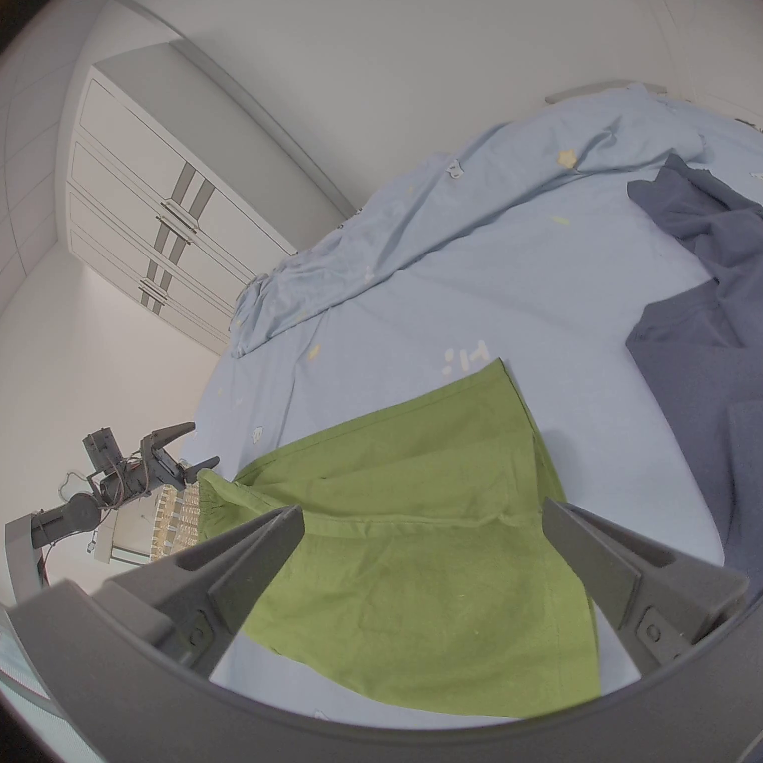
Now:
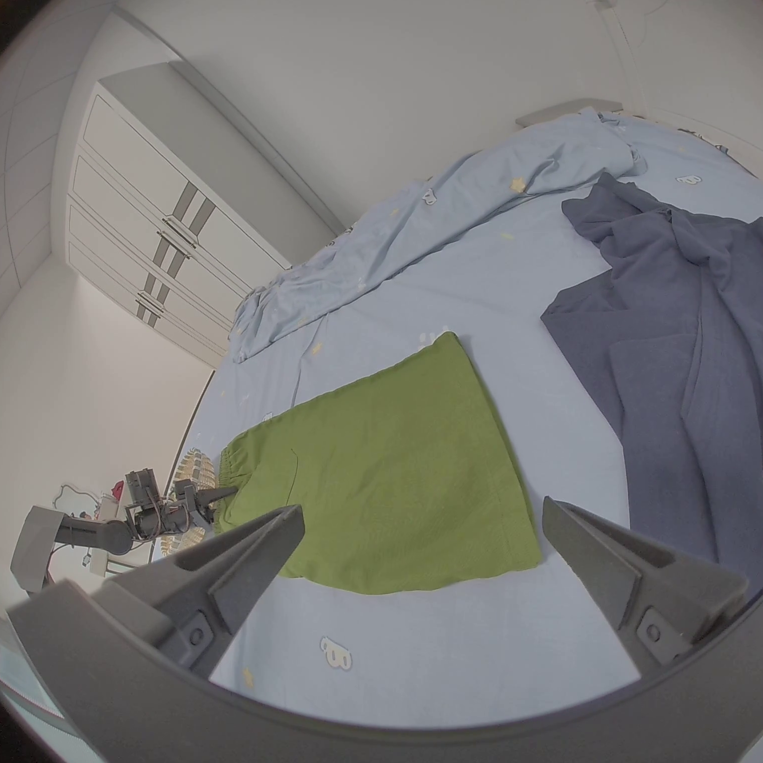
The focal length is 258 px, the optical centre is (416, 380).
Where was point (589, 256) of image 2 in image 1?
[677, 257]
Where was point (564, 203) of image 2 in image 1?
[630, 184]
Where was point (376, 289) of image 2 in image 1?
[387, 281]
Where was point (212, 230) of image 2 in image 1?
[212, 213]
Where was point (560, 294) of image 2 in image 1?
[648, 310]
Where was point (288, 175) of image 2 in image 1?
[296, 155]
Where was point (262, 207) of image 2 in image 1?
[266, 188]
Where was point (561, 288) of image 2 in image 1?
[647, 301]
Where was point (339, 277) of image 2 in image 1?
[343, 265]
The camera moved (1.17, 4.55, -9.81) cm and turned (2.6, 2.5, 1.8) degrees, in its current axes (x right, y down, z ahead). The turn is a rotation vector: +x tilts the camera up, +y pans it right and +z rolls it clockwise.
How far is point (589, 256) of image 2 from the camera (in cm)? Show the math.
Match in image 1: (677, 257)
Lens distortion: too large to triangulate
Estimated depth ≈ 28.1 cm
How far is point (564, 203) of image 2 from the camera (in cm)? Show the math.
Match in image 1: (630, 184)
Lens distortion: too large to triangulate
Estimated depth ≈ 33.6 cm
